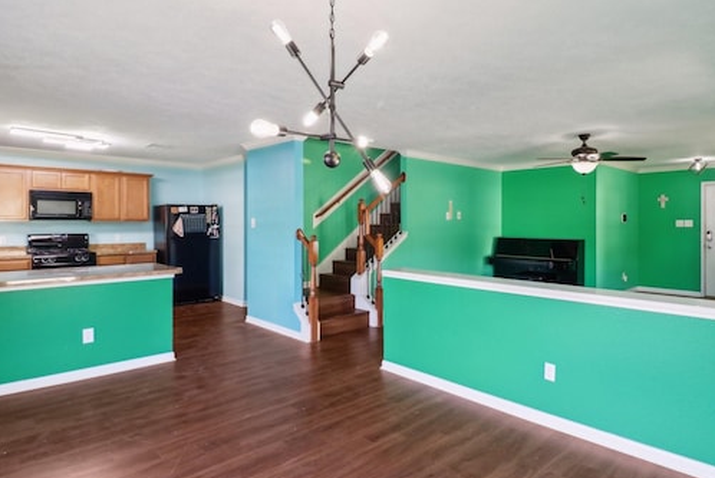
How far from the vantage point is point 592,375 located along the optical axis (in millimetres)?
2744

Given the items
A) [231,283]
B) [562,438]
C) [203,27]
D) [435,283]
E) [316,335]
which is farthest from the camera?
[231,283]

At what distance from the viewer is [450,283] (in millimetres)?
3588

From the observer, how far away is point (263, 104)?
12.3 feet

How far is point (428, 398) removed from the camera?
11.4ft

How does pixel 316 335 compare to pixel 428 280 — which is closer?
pixel 428 280

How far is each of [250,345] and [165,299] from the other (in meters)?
1.06

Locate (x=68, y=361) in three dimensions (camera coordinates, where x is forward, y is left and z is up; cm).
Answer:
(406, 251, -106)

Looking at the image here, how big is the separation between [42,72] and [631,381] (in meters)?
4.24

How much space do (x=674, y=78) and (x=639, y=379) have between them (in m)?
2.04

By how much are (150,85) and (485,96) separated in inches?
99.7

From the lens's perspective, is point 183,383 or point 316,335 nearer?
point 183,383

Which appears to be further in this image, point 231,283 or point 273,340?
point 231,283

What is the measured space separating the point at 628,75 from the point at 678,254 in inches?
240

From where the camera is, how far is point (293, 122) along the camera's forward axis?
441 centimetres

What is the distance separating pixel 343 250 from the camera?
280 inches

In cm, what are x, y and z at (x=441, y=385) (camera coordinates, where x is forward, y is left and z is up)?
(365, -71, -122)

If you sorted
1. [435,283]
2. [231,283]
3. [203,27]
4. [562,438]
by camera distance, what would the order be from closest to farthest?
[203,27] < [562,438] < [435,283] < [231,283]

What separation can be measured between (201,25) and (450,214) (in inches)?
205

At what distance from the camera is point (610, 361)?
8.71ft

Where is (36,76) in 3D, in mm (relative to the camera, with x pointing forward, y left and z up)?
(3128, 2156, 1099)

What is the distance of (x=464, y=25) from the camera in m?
2.18

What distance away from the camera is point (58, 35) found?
2434mm
